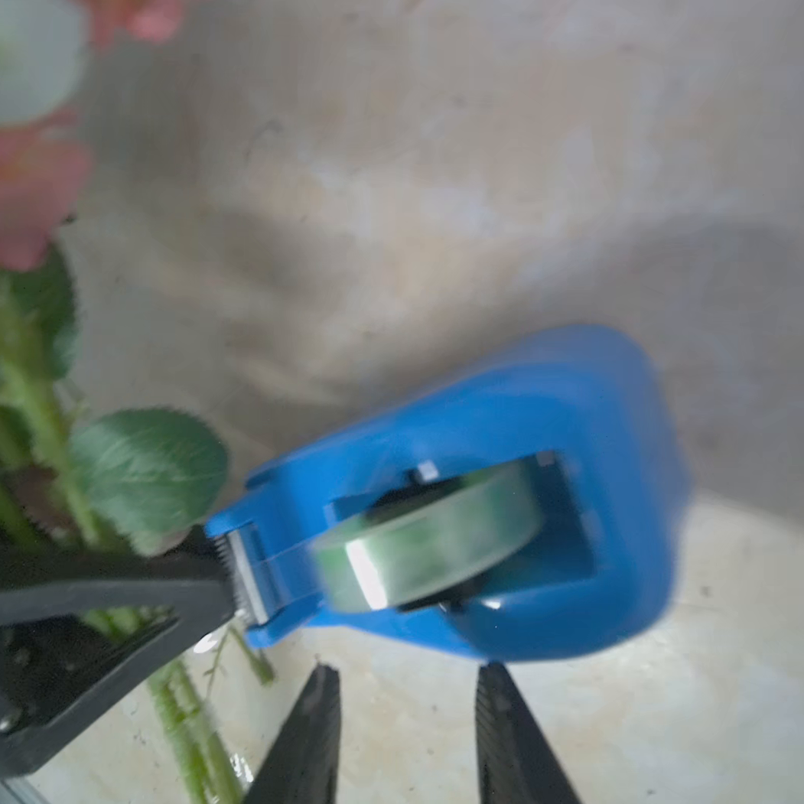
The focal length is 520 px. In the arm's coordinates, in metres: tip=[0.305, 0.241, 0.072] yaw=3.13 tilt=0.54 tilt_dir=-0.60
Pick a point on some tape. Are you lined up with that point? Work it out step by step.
Tape: at (433, 546)
Where the gripper would land: (440, 625)
Error right in the picture ≈ 0.003 m
Error up in the picture ≈ 0.021 m
Picture right, in the arm's axes = (cos(yaw), sin(yaw)) = (cos(3.13), sin(3.13)) = (-1.000, 0.012)
Picture up, in the arm's axes = (-sin(yaw), cos(yaw)) = (-0.012, -1.000)
Move = error right * picture right + error up * picture up = 0.003 * (-1.000, 0.012) + 0.021 * (-0.012, -1.000) = (-0.003, -0.021) m
Target = tip + move = (0.305, 0.241) + (-0.003, -0.021) = (0.302, 0.220) m
Distance to move = sqrt((-0.003)^2 + (-0.021)^2) = 0.021 m
Lined up (within 0.02 m)? 0.021 >= 0.02, so no
